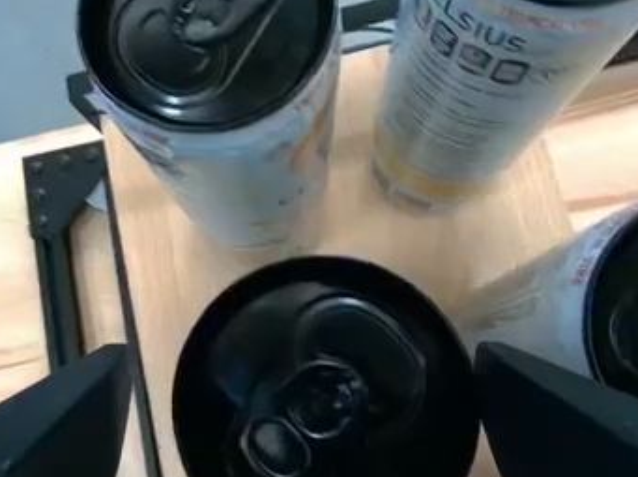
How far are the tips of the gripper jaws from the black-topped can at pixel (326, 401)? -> 0.6 centimetres.
